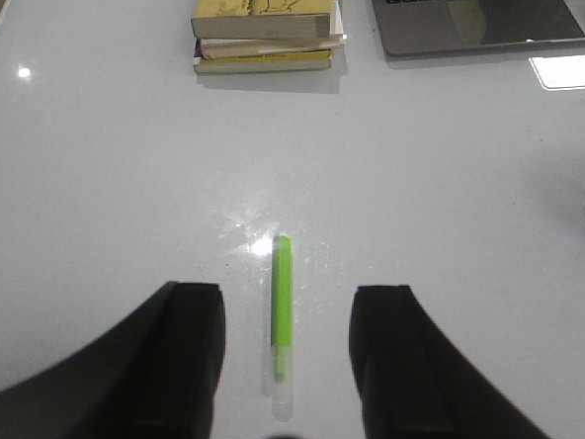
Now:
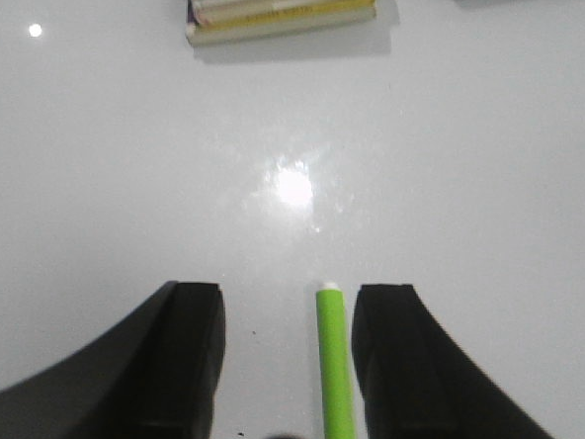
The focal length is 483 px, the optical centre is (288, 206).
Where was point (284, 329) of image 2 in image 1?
[246, 260]
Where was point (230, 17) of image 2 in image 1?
[227, 55]
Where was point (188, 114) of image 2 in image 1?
[189, 118]
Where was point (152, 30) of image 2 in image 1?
[167, 59]
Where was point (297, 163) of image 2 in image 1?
[266, 156]
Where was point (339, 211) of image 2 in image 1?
[292, 188]
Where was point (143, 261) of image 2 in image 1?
[148, 212]
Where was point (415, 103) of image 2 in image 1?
[352, 125]
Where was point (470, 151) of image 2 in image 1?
[385, 158]
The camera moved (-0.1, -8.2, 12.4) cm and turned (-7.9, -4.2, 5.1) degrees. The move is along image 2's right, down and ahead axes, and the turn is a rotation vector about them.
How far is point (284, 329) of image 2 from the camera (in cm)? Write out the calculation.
In image 1: (246, 260)
Lens distortion: small
Corrected for the turn = (246, 260) rotated by (7.9, 4.2, -5.1) degrees = (284, 195)
Shift in y = 195 - 329 = -134 px
Pixels from centre = 195 - 206 = -11 px
Depth = (focal length * move down - pixels from centre * move ahead) / shift = (483 * (-8.2) - (-11) * 12.4) / (-134) = (-3960.6 - (-136.4)) / (-134) = -3824.2 / (-134) = 28.5 cm
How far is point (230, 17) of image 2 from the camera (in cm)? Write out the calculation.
In image 1: (227, 55)
Lens distortion: small
Corrected for the turn = (227, 55) rotated by (7.9, 4.2, -5.1) degrees = (244, -15)
Shift in y = -15 - 17 = -32 px
Pixels from centre = -15 - 206 = -221 px
Depth = (focal length * move down - pixels from centre * move ahead) / shift = (483 * (-8.2) - (-221) * 12.4) / (-32) = (-3960.6 - (-2740.4)) / (-32) = -1220.2 / (-32) = 38.1 cm
